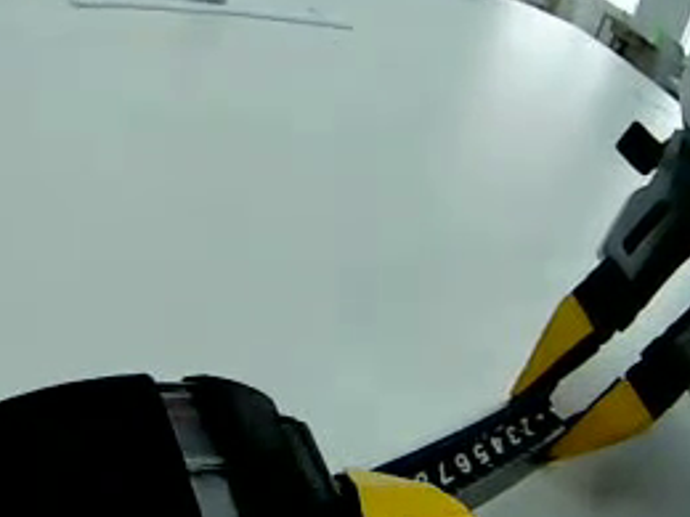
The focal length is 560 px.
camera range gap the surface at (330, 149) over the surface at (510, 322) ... 59 millimetres
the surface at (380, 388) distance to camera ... 214 millimetres
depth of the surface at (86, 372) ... 166 millimetres
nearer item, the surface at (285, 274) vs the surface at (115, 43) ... The surface at (285, 274)
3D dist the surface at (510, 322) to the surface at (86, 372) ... 201 millimetres
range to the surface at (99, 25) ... 373 millimetres
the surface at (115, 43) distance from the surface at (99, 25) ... 39 millimetres
